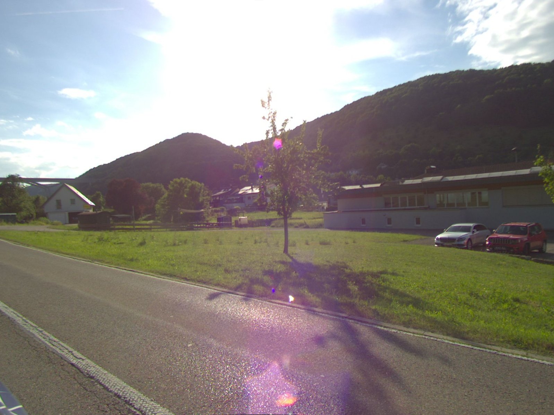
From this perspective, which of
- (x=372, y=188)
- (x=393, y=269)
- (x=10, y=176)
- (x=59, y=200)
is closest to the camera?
(x=393, y=269)

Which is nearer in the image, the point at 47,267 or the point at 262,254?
the point at 47,267

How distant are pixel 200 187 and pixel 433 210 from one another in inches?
1768

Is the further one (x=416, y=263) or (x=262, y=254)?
(x=262, y=254)

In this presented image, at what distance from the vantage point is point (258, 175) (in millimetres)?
14367

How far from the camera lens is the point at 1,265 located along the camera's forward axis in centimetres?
939

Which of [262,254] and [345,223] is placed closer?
[262,254]

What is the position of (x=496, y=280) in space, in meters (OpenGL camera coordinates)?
(5.90, -1.90, -9.59)

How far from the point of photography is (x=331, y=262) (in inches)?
489

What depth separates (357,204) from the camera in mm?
44185

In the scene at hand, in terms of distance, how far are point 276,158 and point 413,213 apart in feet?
87.7

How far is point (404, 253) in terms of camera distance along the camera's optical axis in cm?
1551

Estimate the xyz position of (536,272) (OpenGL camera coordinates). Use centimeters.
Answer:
(968, -237, -1340)

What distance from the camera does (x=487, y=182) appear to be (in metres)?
32.4

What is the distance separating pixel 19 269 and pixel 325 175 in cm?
1172

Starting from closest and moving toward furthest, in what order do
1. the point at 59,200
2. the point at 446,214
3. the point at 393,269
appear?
the point at 393,269 → the point at 446,214 → the point at 59,200

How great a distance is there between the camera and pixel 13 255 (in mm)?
11542

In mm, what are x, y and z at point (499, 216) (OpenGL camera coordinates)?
(20384, -787, -32675)

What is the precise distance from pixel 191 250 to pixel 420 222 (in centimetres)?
2808

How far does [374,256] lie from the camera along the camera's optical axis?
47.9 ft

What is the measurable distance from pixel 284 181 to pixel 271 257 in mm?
3023

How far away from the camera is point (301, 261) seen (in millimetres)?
12273

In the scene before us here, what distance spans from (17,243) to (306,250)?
14.4 meters
